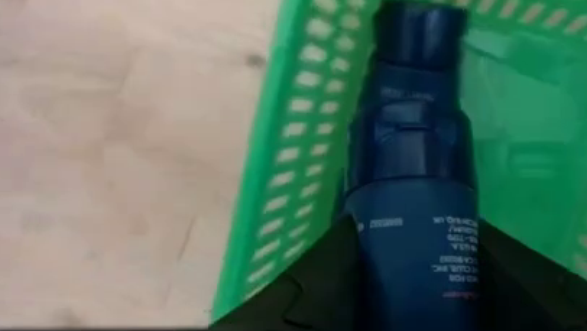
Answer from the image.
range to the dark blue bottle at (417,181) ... 9 cm
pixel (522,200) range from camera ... 15 cm
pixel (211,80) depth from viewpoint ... 18 cm
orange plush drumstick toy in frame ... no
